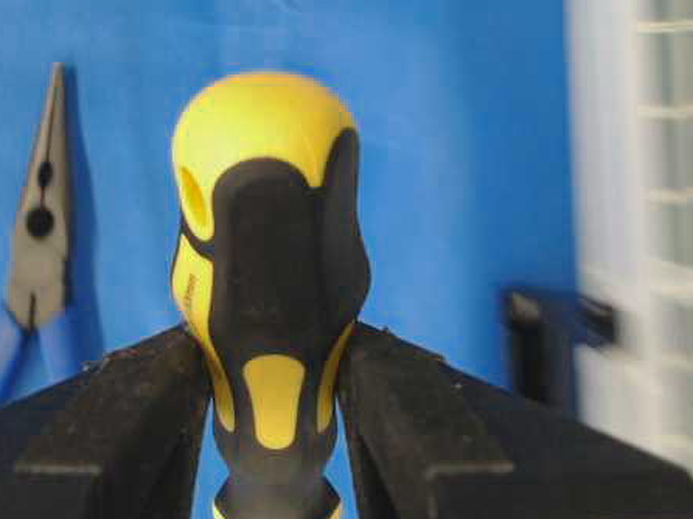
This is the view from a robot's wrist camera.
Point to a screwdriver.
(x=268, y=271)
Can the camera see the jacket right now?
nope
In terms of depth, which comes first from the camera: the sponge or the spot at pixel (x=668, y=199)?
I can't tell, because I don't see any sponge.
Looking at this photo, what's the depth of the spot at pixel (x=56, y=249)? (Unit: cm)
30.2cm
